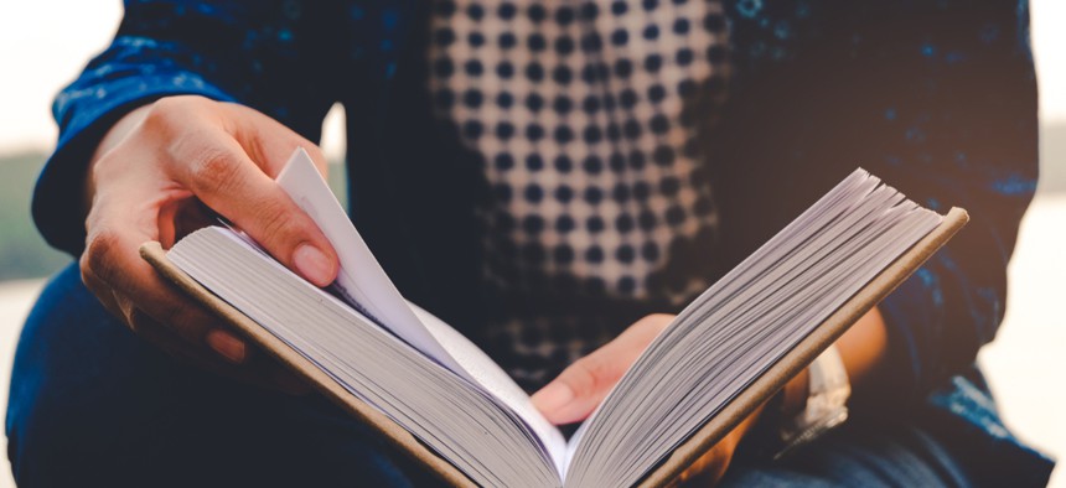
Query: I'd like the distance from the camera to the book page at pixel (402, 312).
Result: 40.4 cm.
